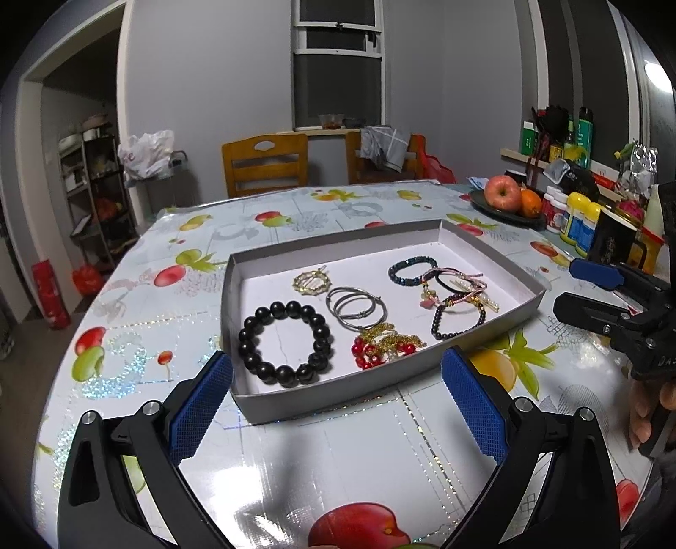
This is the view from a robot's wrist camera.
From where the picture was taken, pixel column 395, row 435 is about 14.1 centimeters away.
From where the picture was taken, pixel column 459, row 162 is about 124.4 centimeters away.
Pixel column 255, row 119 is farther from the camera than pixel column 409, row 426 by 95.0 centimeters.
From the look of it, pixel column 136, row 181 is 87.8 centimeters from the camera.
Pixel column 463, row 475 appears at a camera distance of 10.9 centimeters.
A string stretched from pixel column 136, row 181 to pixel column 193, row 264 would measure 99.9 centimeters.
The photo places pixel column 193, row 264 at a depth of 33.3 centimeters.
